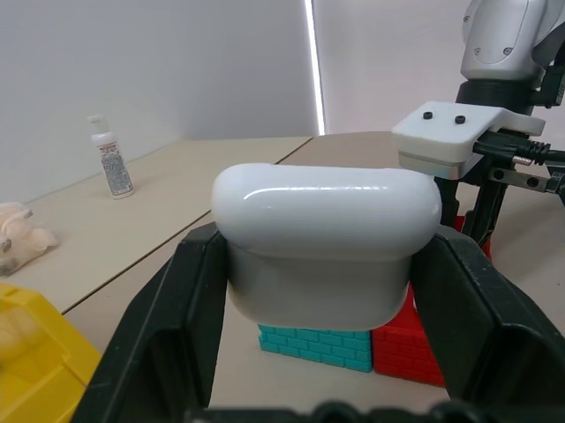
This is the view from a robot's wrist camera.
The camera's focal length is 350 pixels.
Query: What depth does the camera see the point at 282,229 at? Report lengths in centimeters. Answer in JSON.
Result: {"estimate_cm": 7.7}
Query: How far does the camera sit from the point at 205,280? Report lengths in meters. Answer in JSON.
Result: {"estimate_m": 0.073}
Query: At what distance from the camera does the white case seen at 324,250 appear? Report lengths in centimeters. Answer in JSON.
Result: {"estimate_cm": 8.0}
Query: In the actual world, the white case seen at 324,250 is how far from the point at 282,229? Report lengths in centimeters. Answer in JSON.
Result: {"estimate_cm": 1.1}
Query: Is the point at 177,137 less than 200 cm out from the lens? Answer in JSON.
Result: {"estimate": true}
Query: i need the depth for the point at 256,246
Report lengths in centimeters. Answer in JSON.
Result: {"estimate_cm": 8.1}
